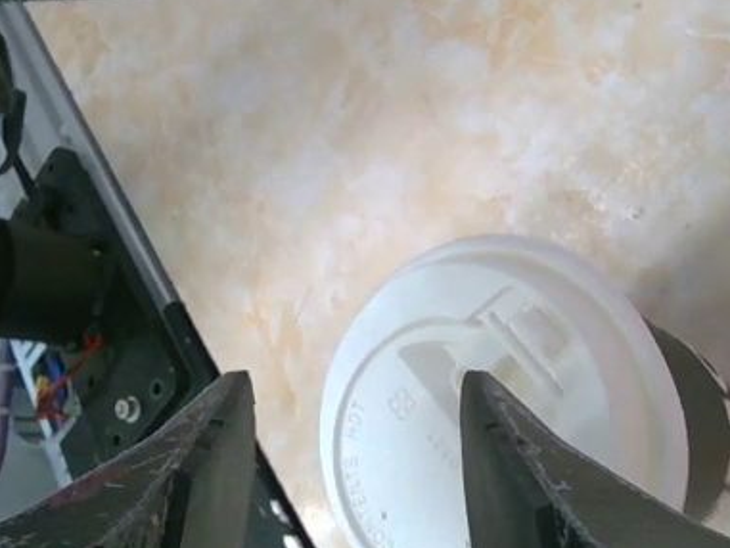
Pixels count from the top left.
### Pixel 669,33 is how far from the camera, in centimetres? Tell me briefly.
From the lens, pixel 669,33 is about 28.9 cm away.

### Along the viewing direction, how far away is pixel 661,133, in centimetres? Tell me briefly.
Pixel 661,133 appears at a camera distance of 28.5 cm.

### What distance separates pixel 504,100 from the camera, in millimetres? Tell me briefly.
The depth of pixel 504,100 is 328 mm.

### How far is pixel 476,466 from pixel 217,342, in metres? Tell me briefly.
As the crow flies, pixel 476,466 to pixel 217,342 is 0.301 m.

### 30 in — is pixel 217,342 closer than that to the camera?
yes

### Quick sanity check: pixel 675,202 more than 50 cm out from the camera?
no

